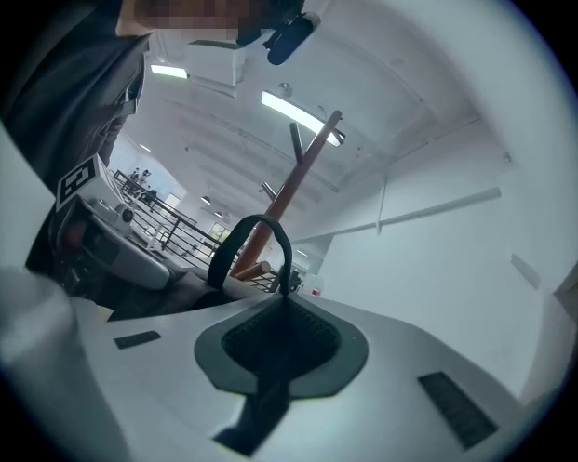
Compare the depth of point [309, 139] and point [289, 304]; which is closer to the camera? point [289, 304]
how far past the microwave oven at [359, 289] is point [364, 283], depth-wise I'd need a view that shows the microwave oven, and this one doesn't.
